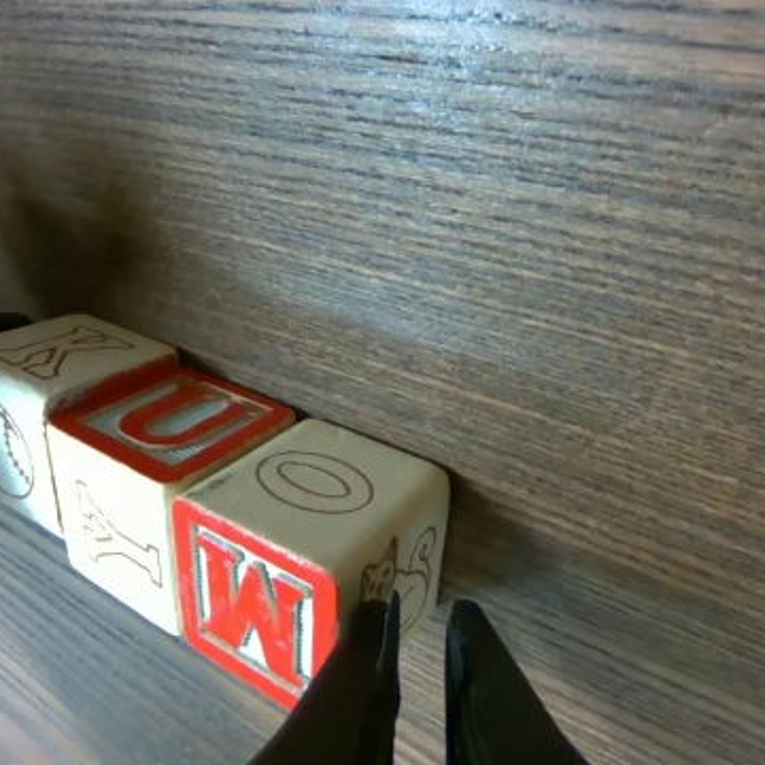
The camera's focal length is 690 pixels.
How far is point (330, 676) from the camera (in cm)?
7.0
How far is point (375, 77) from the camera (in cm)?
9.5
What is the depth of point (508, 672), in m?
0.071
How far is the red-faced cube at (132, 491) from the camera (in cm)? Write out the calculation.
Physical size ≈ 4.0 cm
Opposite edges: (88, 576), (196, 372)
Size in pixels = √((196 - 88)² + (576 - 372)²) = 231 px
Distance = focal length × physical size / size in pixels = 690 × 4.0 / 231 = 11.9 cm
